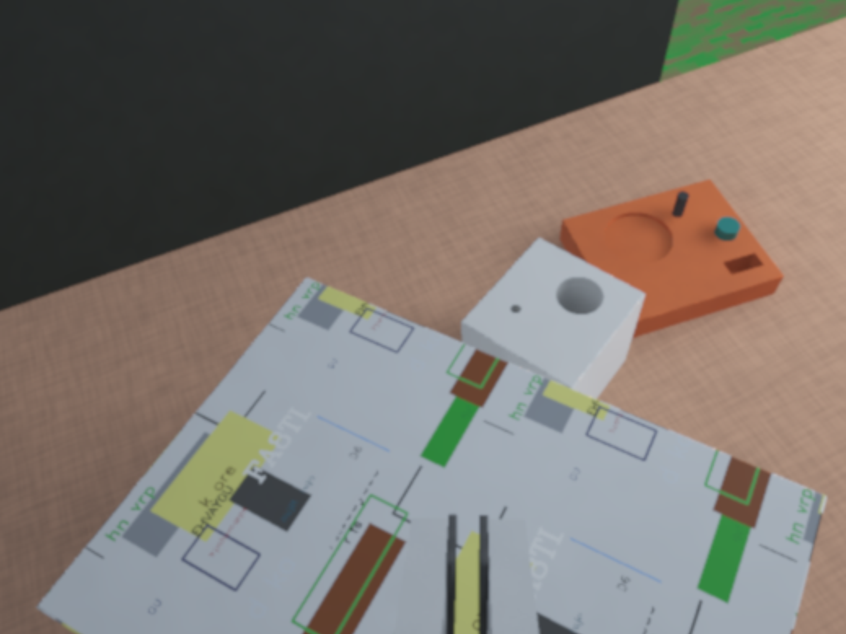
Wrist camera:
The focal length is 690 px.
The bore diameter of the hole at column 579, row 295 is 2.3 centimeters.
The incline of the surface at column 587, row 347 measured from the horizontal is 1 degree.
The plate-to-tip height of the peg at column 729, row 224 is 0.7 centimeters.
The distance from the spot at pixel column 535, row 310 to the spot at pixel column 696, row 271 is 12.1 centimeters.
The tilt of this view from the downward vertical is 36 degrees.
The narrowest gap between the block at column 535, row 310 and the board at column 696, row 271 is 0.7 centimeters.
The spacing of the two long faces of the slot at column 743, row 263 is 1.0 centimeters.
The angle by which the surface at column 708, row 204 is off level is 0 degrees.
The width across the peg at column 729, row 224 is 1.4 centimeters.
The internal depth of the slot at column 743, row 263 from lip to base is 1.2 centimeters.
